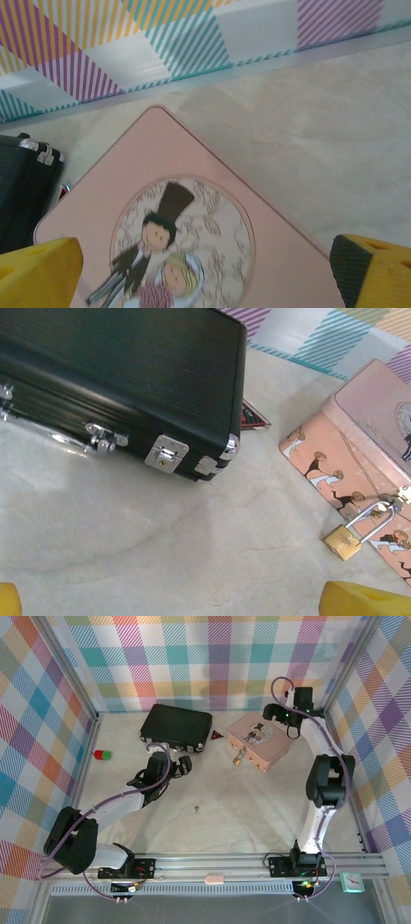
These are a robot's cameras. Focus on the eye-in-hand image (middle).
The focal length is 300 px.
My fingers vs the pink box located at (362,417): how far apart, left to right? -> Best guess: 0.198 m right.
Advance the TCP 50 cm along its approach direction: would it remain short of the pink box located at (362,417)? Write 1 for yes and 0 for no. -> 0
